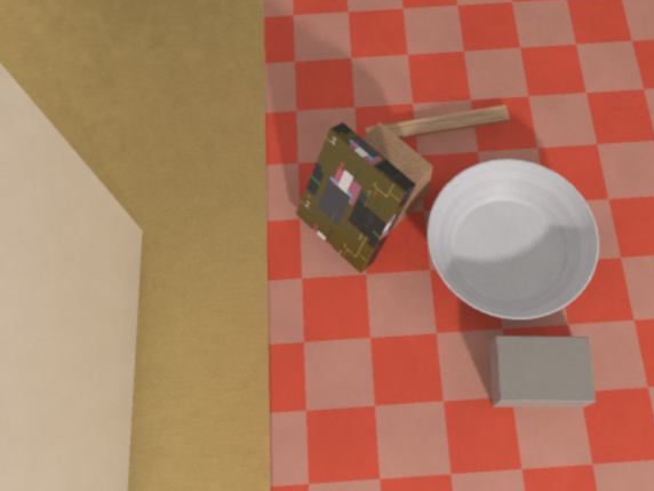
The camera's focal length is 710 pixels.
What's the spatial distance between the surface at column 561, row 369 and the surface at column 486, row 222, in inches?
4.6
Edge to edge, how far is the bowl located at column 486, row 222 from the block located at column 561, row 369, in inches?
0.4
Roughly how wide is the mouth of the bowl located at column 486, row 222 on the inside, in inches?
4.4
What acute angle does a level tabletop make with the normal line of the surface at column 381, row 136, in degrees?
90
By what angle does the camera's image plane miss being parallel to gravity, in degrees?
70
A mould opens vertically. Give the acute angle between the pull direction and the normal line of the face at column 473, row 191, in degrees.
49
